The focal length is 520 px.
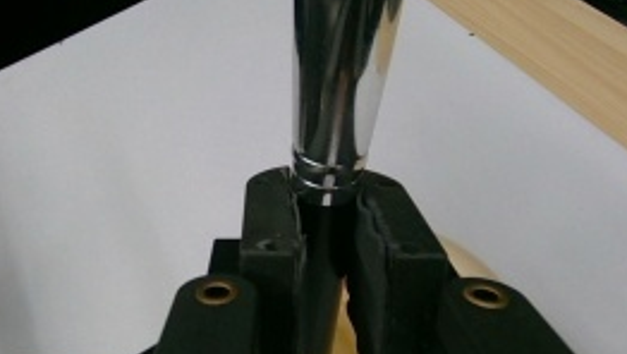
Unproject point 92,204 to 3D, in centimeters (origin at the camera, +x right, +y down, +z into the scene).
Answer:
(-14.1, 1.7, 31.9)

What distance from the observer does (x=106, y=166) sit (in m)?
0.335

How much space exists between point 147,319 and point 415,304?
0.756 feet

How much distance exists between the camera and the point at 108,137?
1.141 feet

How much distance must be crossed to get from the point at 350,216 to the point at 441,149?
23.2 centimetres

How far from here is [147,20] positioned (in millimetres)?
414

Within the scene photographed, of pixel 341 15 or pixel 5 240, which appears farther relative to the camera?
pixel 5 240

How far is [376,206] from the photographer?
0.088m

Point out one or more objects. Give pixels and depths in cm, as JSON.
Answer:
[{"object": "chrome ferrule", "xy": [348, 65], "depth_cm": 7.5}]

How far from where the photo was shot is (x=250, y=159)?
1.064 feet

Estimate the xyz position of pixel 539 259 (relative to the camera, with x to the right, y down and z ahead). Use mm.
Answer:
(112, 41, 270)

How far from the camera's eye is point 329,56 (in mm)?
75

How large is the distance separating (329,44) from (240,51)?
0.320 metres

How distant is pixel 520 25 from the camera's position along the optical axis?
0.400 meters

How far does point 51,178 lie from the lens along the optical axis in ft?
1.098

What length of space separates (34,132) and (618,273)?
0.369m

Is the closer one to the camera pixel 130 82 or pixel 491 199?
pixel 491 199

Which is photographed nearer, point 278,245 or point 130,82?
point 278,245
